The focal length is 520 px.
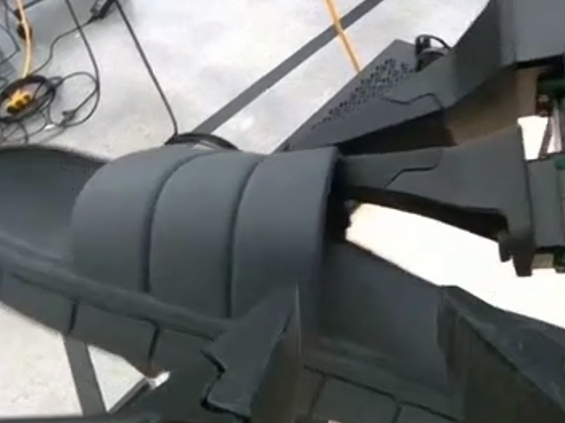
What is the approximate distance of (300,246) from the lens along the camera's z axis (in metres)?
0.133

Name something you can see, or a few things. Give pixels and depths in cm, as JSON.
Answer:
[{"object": "black slide", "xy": [171, 266], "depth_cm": 13.7}]

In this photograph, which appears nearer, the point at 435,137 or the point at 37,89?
the point at 435,137

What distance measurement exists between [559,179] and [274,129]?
177.0cm

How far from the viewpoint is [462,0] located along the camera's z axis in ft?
6.997

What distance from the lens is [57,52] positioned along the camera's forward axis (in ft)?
8.025

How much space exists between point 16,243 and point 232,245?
62mm

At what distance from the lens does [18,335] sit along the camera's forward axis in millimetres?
1552

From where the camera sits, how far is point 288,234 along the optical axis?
0.437 feet

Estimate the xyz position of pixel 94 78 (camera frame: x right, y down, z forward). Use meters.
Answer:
(-0.793, -0.567, 2.264)

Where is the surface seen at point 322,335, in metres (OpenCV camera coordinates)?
(0.011, 0.034, 0.140)

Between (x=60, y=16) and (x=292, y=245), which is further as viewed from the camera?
(x=60, y=16)

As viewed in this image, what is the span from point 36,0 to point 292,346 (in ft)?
9.655

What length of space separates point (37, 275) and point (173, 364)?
1.71 inches

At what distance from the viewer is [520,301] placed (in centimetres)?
40.5

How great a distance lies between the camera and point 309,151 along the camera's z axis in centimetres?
15.2

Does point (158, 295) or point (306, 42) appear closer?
point (158, 295)

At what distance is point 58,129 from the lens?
2089 millimetres
